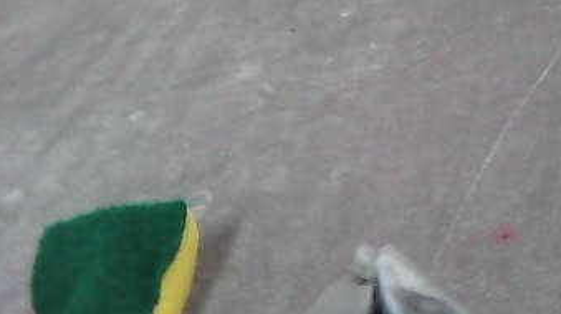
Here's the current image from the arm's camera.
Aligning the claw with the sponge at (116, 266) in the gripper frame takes 4.1 in left and 3.5 in down.
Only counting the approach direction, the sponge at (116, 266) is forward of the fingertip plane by 5.7 in.
